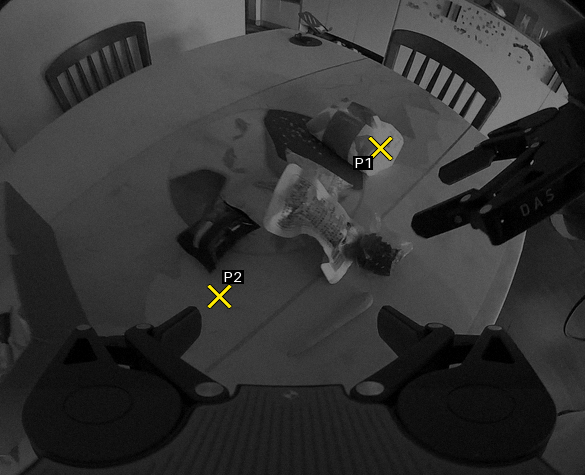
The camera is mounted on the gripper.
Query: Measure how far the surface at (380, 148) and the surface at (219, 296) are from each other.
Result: Approximately 24.6 cm.
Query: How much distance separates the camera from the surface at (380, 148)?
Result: 30.3 cm or so.
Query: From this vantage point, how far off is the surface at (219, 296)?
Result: I'd estimate 24.2 cm.
